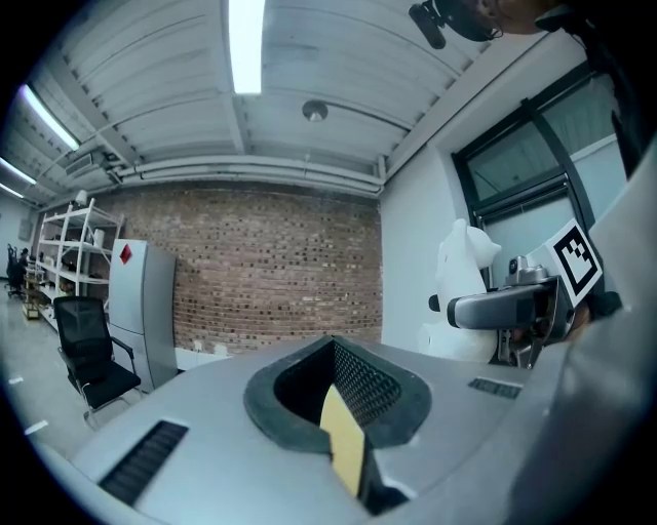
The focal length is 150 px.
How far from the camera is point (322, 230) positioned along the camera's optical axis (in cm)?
186.4

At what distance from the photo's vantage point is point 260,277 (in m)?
1.608

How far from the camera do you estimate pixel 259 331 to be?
60.06 inches

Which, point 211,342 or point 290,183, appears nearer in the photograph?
point 211,342

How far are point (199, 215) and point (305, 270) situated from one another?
145.6 cm

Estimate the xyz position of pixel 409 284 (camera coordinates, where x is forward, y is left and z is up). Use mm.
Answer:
(1521, -833, -250)

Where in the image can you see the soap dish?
(464,270)

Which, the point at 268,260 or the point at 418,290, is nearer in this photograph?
the point at 418,290

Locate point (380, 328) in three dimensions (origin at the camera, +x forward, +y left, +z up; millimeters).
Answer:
(1891, -662, -895)

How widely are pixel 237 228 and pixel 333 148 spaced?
4.815ft

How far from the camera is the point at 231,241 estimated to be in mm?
1568

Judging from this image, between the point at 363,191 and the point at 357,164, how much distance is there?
15.83 inches

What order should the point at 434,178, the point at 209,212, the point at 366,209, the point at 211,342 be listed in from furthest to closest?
the point at 366,209, the point at 209,212, the point at 211,342, the point at 434,178

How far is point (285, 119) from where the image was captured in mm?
1199

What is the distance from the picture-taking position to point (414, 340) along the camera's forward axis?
135.0 cm

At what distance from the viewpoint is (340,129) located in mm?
1347

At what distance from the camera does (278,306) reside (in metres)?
1.620

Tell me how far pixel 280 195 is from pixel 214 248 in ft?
3.315
